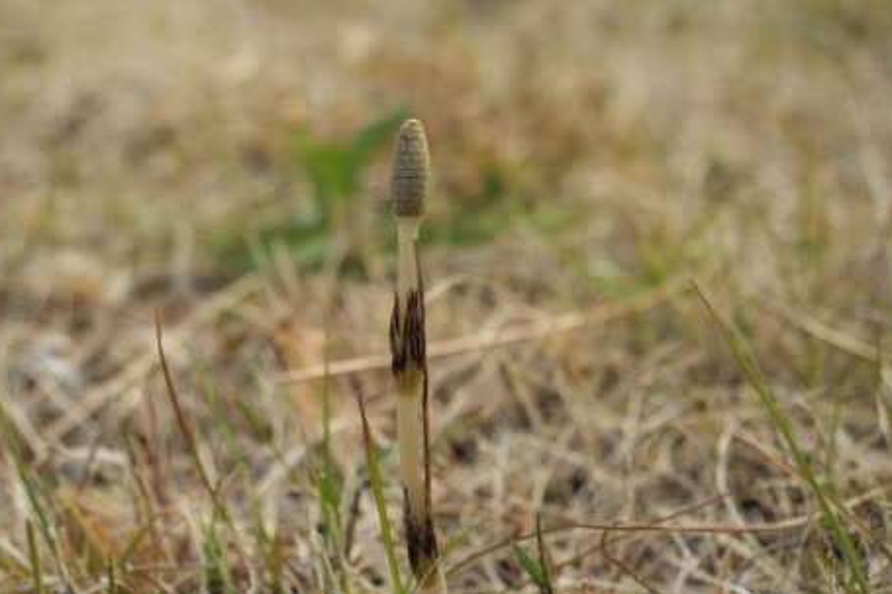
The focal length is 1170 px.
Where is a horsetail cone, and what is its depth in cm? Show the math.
Position in the image: (410, 171)
Opposite edges: (408, 216), (412, 120)
Apparent span = √((412 − 408)² + (216 − 120)²) = 96 px
Real span ≈ 2.1 cm
Distance = focal length × real span / apparent span = 1170 × 2.1 / 96 = 25.6 cm
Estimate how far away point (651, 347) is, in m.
0.46
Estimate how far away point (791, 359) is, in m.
0.43
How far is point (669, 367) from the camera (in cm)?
43.4
